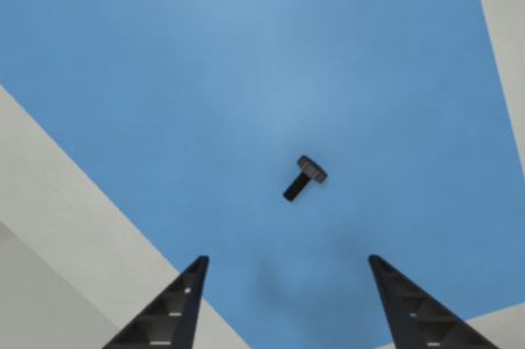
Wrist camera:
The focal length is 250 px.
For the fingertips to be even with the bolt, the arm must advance 9.3 centimetres.
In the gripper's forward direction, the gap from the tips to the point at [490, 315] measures 6.2 centimetres.
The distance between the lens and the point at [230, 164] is 23.9 centimetres.
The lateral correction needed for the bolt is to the right.
